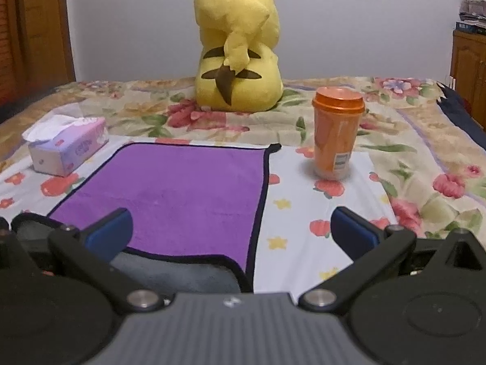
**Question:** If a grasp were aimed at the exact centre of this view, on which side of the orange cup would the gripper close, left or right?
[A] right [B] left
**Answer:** [B] left

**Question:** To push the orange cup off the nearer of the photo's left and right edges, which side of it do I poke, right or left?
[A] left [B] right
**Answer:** [A] left

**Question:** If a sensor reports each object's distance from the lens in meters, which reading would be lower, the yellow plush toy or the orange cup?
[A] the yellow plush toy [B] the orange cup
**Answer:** [B] the orange cup

